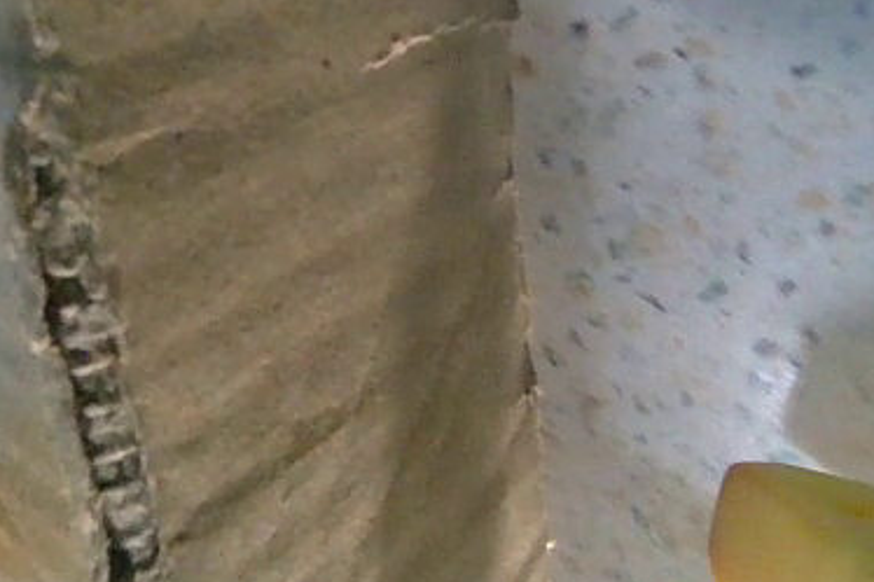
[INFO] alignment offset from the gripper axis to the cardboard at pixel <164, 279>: left by 1.2 centimetres, then up by 3.5 centimetres
